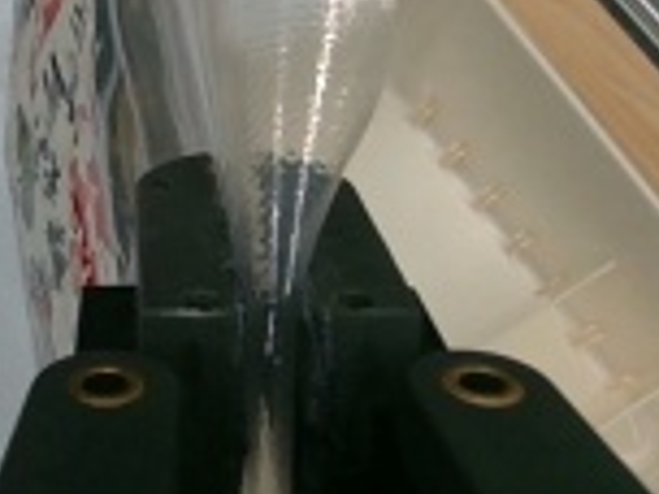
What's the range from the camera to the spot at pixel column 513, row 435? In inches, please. 2.8 in from the camera.
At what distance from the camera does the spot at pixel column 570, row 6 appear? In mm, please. Approximately 544 mm.
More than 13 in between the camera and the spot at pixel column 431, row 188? yes
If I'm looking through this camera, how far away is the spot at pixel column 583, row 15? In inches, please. The depth is 21.4 in.
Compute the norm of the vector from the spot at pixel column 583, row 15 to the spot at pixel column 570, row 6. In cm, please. Straight line: 0.8 cm.
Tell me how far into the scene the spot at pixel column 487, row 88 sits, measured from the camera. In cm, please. I'd say 42.1 cm.
